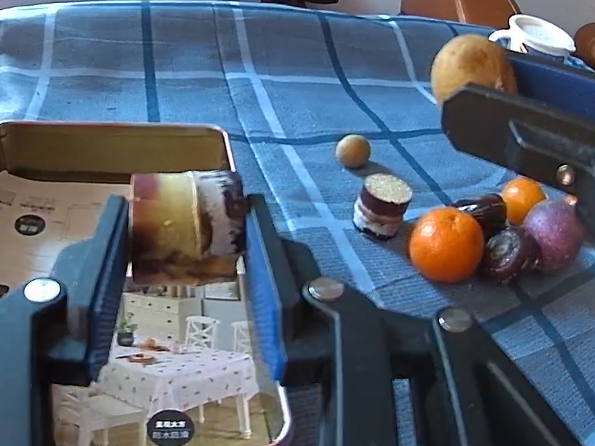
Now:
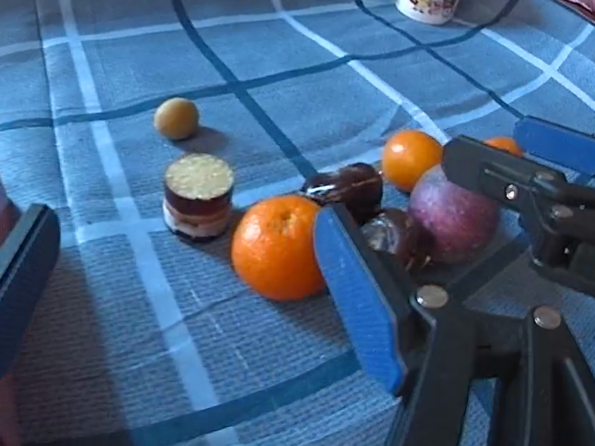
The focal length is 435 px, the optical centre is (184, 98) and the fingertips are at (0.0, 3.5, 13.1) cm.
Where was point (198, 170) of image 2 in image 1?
[387, 184]
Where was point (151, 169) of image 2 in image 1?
[335, 185]
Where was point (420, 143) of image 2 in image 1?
[530, 188]
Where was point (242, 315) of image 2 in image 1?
[414, 290]
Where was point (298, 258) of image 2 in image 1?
[461, 247]
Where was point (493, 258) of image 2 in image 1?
[570, 279]
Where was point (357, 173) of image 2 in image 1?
[491, 198]
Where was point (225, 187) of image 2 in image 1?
[407, 197]
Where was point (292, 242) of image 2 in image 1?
[458, 235]
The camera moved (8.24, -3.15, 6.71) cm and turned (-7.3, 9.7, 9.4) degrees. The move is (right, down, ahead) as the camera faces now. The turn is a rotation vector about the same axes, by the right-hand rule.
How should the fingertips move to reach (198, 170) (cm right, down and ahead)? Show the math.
In image 1: (387, 184)
Lens distortion: too large to triangulate
Estimated depth ~ 20.6 cm
Right of the camera = (x - centre x) * depth / focal length = (198 - 184) * 20.6 / 435 = 0.7 cm
Down from the camera = (y - centre y) * depth / focal length = (170 - 98) * 20.6 / 435 = 3.4 cm
Offset = (right, down, depth) - fingertips = (0.7, 3.4, 20.6) - (0.0, 3.5, 13.1) = (0.7, -0.1, 7.5) cm
Between the fingers? no
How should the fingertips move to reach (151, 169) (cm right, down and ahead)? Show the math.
In image 1: (335, 185)
Lens distortion: too large to triangulate
Estimated depth ~ 25.0 cm
Right of the camera = (x - centre x) * depth / focal length = (151 - 184) * 25.0 / 435 = -1.9 cm
Down from the camera = (y - centre y) * depth / focal length = (169 - 98) * 25.0 / 435 = 4.1 cm
Offset = (right, down, depth) - fingertips = (-1.9, 4.1, 25.0) - (0.0, 3.5, 13.1) = (-1.9, 0.6, 11.9) cm
Between the fingers? no
